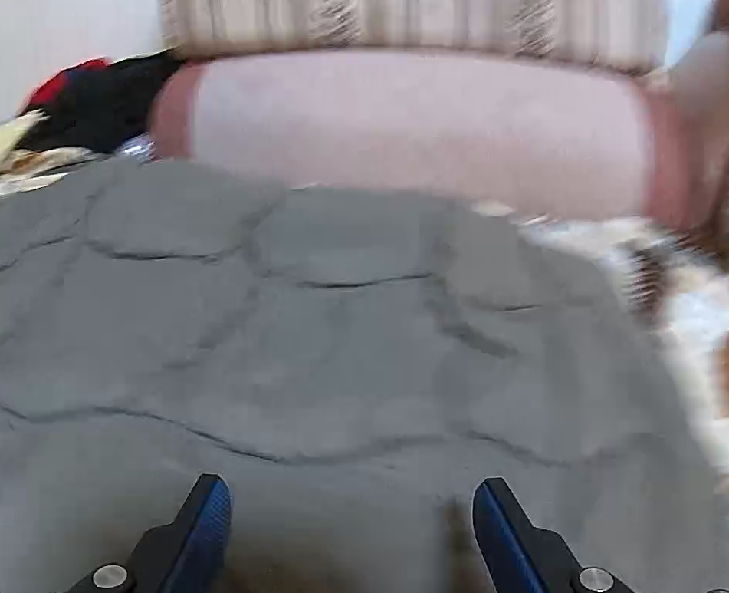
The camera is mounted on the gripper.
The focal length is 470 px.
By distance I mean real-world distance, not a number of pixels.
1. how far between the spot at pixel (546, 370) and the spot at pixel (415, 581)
104 millimetres
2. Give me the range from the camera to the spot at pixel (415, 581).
111 millimetres
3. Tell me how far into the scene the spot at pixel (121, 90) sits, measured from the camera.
731 millimetres
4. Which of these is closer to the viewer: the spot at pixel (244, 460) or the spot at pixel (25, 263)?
the spot at pixel (244, 460)
